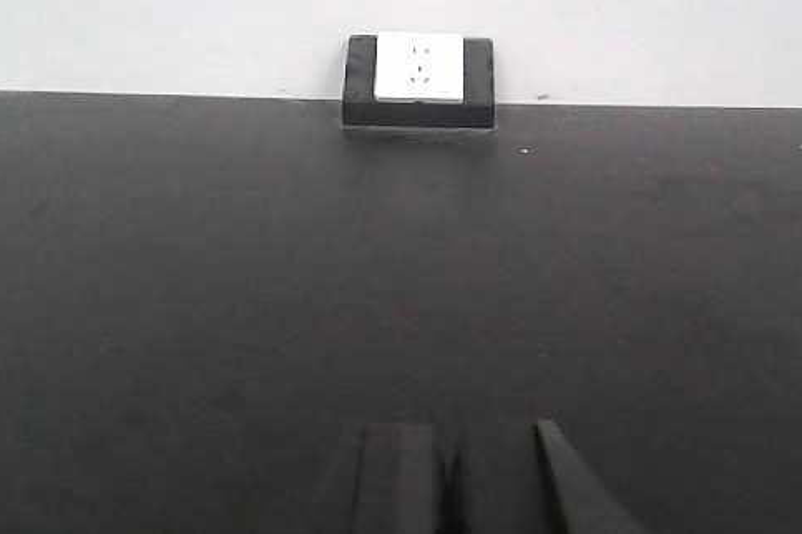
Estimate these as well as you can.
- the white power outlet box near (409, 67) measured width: 8.4 cm.
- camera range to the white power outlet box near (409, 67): 79.9 cm.
